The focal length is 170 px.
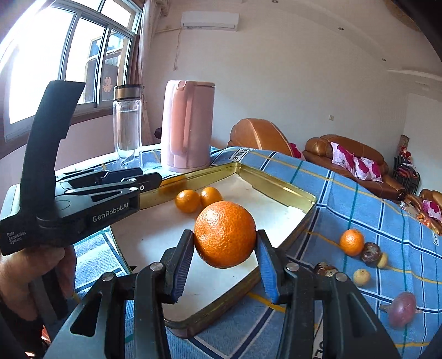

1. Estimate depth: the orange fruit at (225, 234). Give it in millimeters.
101 mm
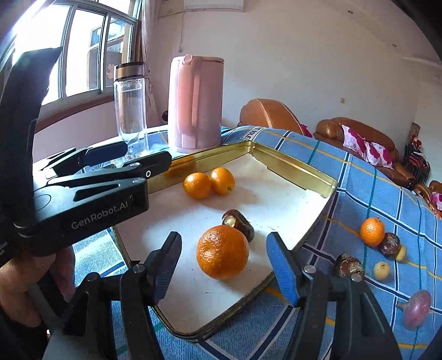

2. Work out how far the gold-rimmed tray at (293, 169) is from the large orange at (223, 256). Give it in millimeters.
224 mm
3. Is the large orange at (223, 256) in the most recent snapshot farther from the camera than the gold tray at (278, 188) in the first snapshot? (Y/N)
N
